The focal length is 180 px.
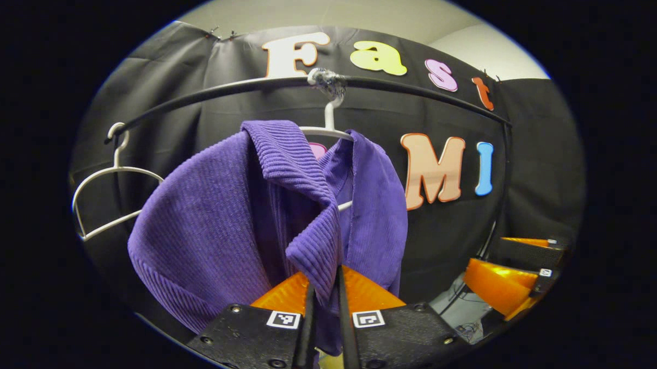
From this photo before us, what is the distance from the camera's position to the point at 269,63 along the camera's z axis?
46.4 centimetres

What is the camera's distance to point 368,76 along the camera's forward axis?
19.09 inches

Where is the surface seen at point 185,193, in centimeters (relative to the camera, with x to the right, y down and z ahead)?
(-7.8, 0.5, 7.2)

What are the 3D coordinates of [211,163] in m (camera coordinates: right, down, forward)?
(-0.069, -0.015, 0.085)

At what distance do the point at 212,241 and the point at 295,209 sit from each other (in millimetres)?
60

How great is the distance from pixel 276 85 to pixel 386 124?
1.410ft

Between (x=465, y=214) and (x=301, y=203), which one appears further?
(x=465, y=214)

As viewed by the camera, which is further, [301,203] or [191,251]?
[301,203]

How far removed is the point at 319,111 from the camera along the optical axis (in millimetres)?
495

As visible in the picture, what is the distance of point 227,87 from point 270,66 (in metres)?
0.50

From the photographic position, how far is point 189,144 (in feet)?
1.36

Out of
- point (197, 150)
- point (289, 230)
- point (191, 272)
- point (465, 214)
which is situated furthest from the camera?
point (465, 214)

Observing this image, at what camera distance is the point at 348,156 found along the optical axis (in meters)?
0.20

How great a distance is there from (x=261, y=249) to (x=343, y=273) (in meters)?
0.06

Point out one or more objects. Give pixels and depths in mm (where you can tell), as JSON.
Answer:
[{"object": "empty white hanger", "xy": [104, 195]}, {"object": "black rail", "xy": [415, 92], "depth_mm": 186}, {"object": "purple corduroy shirt", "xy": [213, 227], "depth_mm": 81}]

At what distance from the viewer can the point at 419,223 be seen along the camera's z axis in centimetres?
58.2

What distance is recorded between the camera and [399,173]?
523 millimetres

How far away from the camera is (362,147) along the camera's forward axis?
194 millimetres
